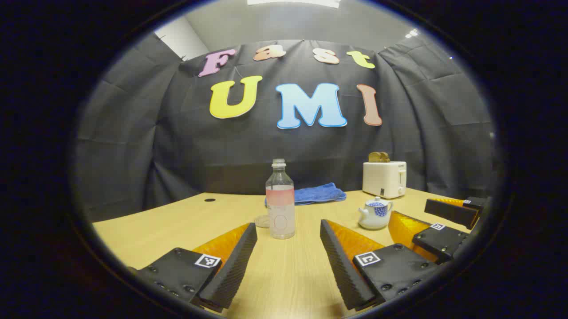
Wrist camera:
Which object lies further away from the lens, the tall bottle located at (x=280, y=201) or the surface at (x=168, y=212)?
the surface at (x=168, y=212)
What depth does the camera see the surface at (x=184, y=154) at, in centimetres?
73.8 cm.
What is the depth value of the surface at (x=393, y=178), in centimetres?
The camera is 45.5 cm from the surface at (x=393, y=178).
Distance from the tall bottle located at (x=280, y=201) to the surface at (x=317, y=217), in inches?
8.0 in or so.
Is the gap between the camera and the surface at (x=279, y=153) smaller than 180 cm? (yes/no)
yes
